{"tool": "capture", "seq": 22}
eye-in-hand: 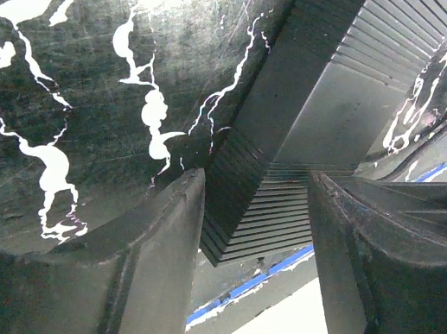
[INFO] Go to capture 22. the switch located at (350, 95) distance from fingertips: 4.9 centimetres.
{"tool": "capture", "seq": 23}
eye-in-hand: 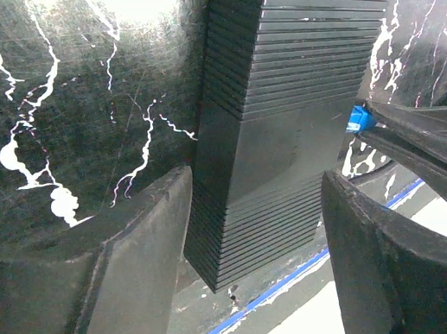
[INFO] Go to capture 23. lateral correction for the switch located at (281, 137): Right.
